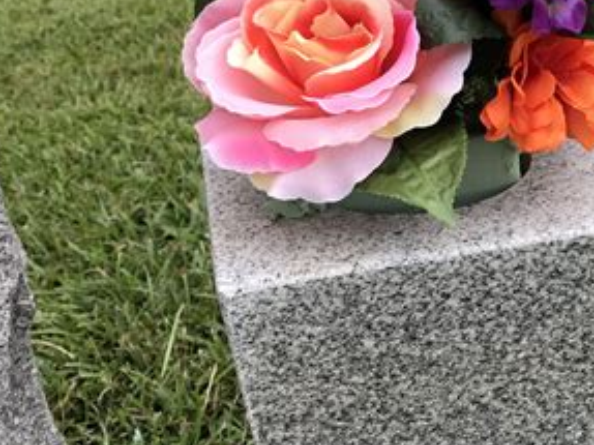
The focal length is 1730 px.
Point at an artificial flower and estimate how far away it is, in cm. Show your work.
Position in the image: (315, 73)
Endpoints: (210, 100), (466, 44)
Size in pixels = sqrt((466 - 210)^2 + (100 - 44)^2) = 262 px
Real size: about 14.7 cm
Depth = focal length * real size / size in pixels = 1730 * 14.7 / 262 = 97.1 cm
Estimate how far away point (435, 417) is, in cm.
103.6
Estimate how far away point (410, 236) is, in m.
1.002
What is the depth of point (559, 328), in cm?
102.6
